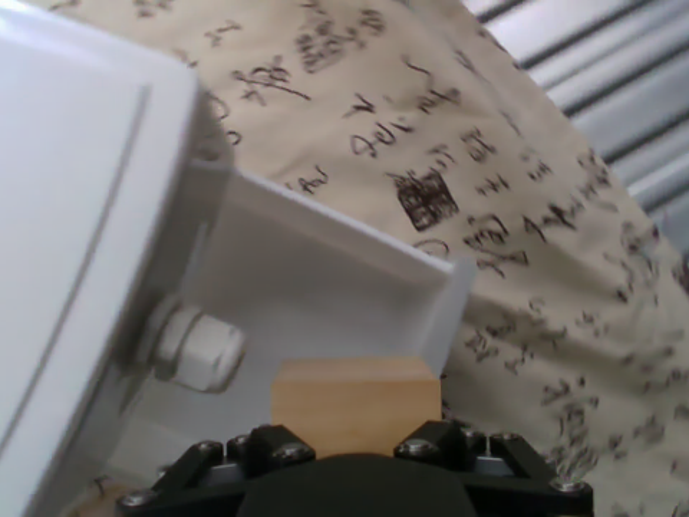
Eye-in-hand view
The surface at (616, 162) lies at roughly 43 centimetres from the camera.
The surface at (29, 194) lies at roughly 20 centimetres from the camera.
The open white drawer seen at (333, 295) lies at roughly 40 centimetres from the camera.
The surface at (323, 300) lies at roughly 40 centimetres from the camera.
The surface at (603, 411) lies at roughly 41 centimetres from the camera.
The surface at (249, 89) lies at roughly 41 centimetres from the camera.
